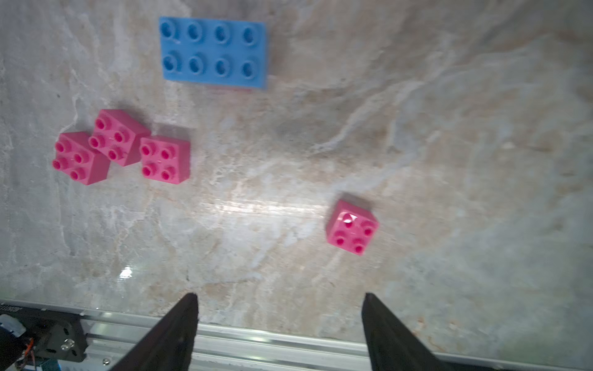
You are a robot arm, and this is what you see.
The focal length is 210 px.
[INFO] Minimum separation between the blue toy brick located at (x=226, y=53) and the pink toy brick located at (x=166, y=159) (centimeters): 4
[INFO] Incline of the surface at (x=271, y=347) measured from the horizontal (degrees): 0
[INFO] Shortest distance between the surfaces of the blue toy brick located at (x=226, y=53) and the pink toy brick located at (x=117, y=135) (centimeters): 6
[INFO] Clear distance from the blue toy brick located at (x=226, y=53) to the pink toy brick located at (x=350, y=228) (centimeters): 10
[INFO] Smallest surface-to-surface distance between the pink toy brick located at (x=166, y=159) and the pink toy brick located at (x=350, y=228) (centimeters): 13
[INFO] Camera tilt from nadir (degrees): 18
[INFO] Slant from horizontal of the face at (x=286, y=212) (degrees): 0
